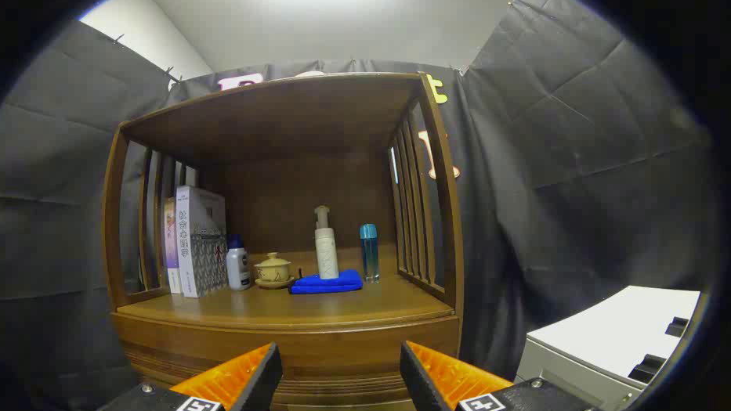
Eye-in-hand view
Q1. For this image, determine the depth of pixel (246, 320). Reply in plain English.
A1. The distance from the camera to pixel (246, 320) is 28.5 centimeters.

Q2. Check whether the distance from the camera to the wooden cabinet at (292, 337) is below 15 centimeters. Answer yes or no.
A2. no

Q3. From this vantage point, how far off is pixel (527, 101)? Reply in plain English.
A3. From the lens, pixel (527, 101) is about 90.7 centimeters away.

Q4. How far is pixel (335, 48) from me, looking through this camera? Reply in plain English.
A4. Along the camera's viewing axis, pixel (335, 48) is 209.6 centimeters out.

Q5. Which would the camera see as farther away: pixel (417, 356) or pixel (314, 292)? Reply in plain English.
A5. For pixel (417, 356) versus pixel (314, 292), the deeper object is pixel (314, 292).

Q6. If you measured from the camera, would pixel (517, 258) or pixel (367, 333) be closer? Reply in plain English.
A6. In this photo, of pixel (517, 258) and pixel (367, 333), the one closer to the camera is pixel (367, 333).

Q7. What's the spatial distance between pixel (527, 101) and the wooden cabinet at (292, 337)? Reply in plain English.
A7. The 3D distance between pixel (527, 101) and the wooden cabinet at (292, 337) comes to 129.6 centimeters.

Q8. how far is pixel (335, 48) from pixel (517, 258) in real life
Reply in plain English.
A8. Taking depth into account, pixel (517, 258) and pixel (335, 48) are 252.6 centimeters apart.

